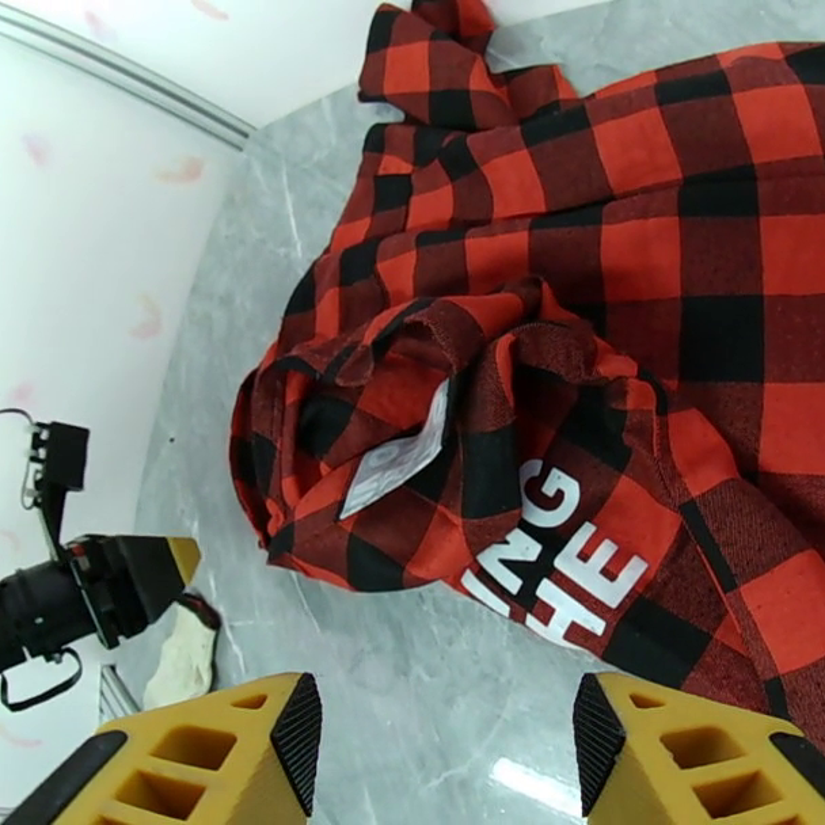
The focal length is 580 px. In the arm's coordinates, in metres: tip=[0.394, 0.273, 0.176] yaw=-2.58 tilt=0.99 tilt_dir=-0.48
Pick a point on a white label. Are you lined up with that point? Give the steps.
White label: pixel (399, 467)
Spot straight below the gripper: (683, 632)
Gap right in the picture ~ -0.105 m
Gap up in the picture ~ 0.077 m
Picture right, in the arm's axes = (cos(yaw), sin(yaw)) = (cos(-2.58), sin(-2.58)) = (-0.846, -0.533)
Picture up, in the arm's axes = (-sin(yaw), cos(yaw)) = (0.533, -0.846)
Move = gap right * picture right + gap up * picture up = -0.105 * (-0.846, -0.533) + 0.077 * (0.533, -0.846) = (0.130, -0.009) m
New position = tip + move = (0.394, 0.273) + (0.130, -0.009) = (0.524, 0.264) m
Distance to move = sqrt(0.130**2 + (-0.009)**2) = 0.130 m
Lined up (within 0.02 m)? 0.130 >= 0.02, so no
